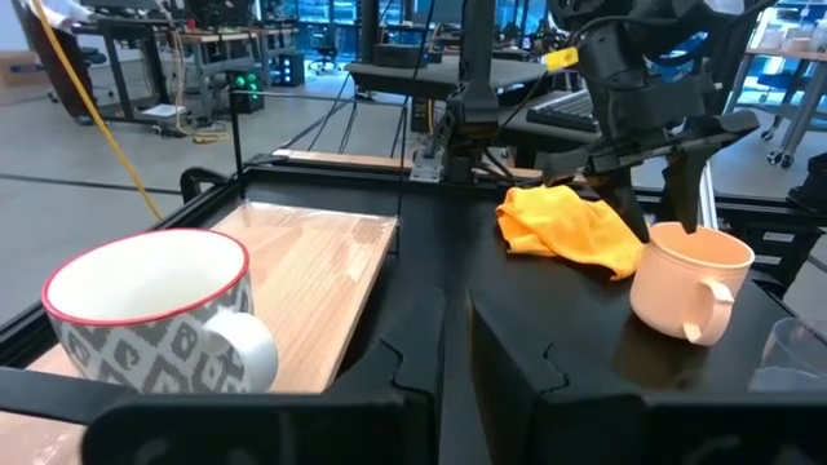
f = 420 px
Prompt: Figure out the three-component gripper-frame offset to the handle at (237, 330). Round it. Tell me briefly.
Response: It needs 9 centimetres left, 4 centimetres down and 6 centimetres forward.

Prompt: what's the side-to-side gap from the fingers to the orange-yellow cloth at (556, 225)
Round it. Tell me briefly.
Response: Close to 16 centimetres right.

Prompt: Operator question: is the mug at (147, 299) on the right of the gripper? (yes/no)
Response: No.

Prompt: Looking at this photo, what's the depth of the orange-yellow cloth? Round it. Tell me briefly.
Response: Looks like 52 centimetres.

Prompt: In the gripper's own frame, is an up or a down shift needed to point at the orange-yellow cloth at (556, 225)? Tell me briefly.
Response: It's down.

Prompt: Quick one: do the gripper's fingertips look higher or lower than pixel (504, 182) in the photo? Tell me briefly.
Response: In the photo, the gripper's fingertips appear lower than pixel (504, 182).

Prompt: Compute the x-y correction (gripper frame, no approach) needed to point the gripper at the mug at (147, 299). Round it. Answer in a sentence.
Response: It's 14 centimetres left and 4 centimetres down in the gripper's frame.

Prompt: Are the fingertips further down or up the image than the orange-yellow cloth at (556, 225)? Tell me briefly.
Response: The fingertips are further down in the image.

